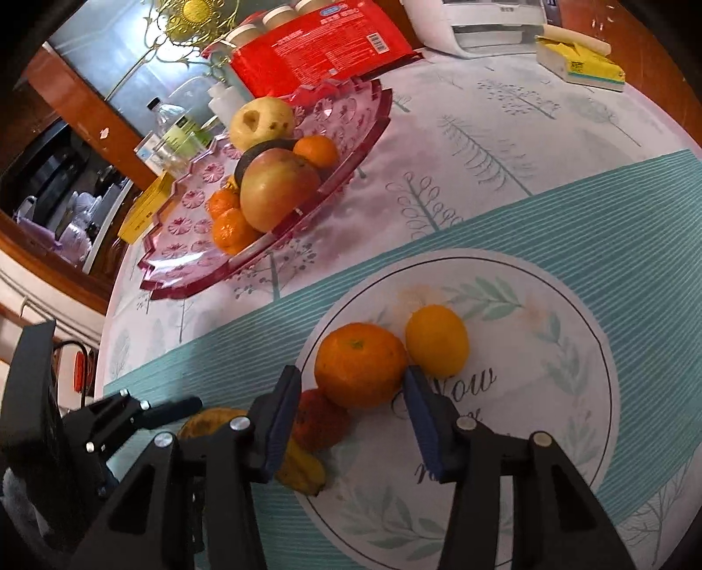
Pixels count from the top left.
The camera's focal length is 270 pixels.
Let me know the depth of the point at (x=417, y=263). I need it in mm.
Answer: 168 mm.
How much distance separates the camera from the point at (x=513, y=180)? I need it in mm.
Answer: 164 mm.
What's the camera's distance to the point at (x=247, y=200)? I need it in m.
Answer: 0.176 m.
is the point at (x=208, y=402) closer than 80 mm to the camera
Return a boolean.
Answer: False
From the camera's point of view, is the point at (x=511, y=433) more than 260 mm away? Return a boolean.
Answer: False
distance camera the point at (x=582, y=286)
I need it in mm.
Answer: 117 mm.
